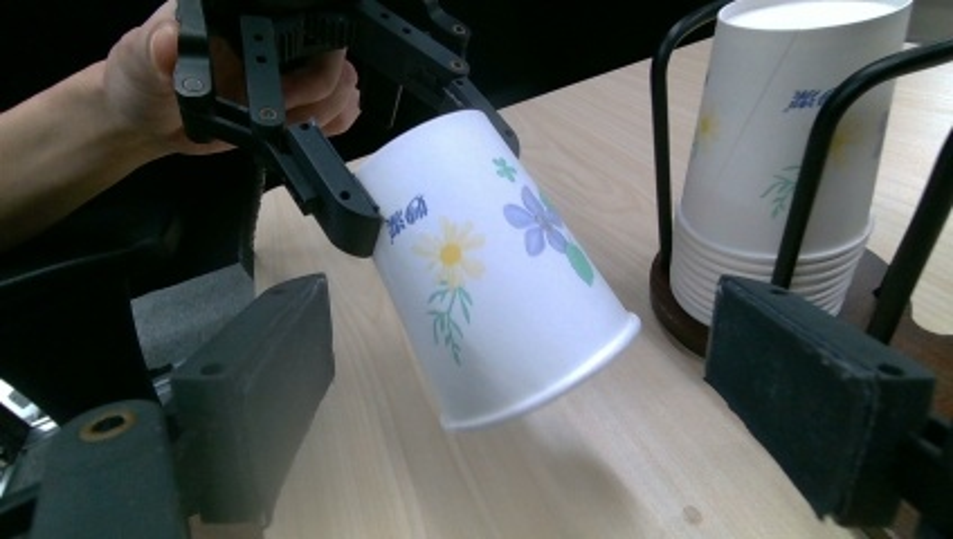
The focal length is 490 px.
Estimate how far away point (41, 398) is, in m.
0.367
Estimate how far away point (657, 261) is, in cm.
25.8
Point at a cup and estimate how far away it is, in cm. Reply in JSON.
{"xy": [495, 263], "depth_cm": 13.1}
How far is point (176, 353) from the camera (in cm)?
147.0
